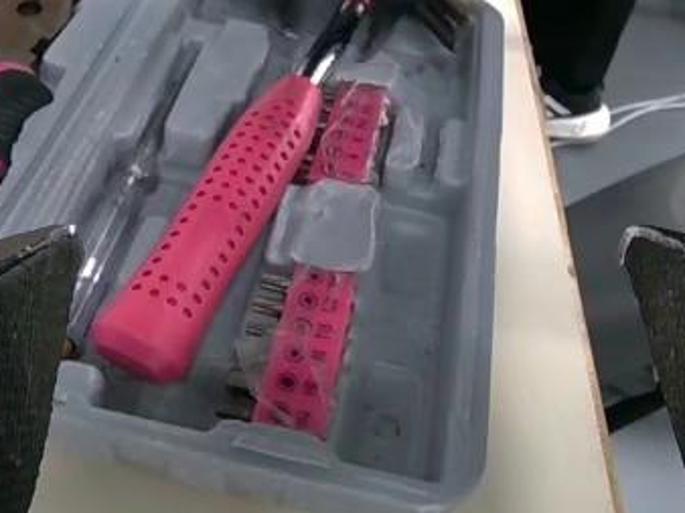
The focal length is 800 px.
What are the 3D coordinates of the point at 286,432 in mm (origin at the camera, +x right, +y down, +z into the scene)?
(-12, 38, 176)

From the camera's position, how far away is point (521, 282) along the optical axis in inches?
9.45

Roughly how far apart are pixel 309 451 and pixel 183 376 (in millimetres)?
36

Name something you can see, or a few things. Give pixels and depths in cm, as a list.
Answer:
- hammer (227, 213): 20.9 cm

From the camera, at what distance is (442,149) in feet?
0.829

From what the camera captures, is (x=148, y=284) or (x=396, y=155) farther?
(x=396, y=155)

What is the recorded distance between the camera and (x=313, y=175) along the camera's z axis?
0.232 meters

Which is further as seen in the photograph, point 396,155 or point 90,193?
point 396,155

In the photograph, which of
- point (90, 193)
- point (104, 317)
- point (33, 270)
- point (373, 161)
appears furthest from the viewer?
point (373, 161)

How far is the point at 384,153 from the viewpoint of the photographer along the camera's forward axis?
251 mm

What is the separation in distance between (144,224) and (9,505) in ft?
0.474

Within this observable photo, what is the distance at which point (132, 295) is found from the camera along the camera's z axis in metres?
0.189

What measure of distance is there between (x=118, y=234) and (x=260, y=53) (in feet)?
0.287

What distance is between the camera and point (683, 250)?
0.094 meters

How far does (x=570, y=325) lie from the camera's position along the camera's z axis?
23.4cm

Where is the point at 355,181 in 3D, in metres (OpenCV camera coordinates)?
(0.003, -0.022, 0.230)

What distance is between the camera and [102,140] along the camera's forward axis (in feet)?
0.736

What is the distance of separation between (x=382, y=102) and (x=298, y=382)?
10.7cm
